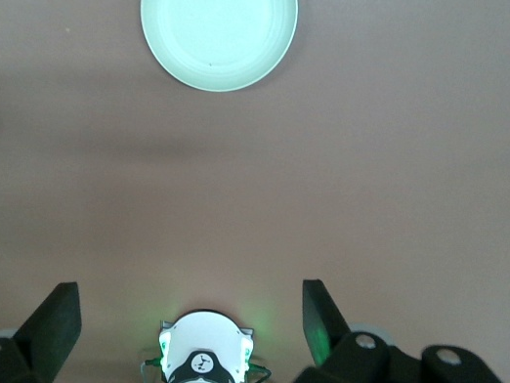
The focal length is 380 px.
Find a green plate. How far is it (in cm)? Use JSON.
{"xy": [219, 6], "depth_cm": 55.6}
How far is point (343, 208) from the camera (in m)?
0.656
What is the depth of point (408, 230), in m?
0.663
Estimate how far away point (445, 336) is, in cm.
73.4
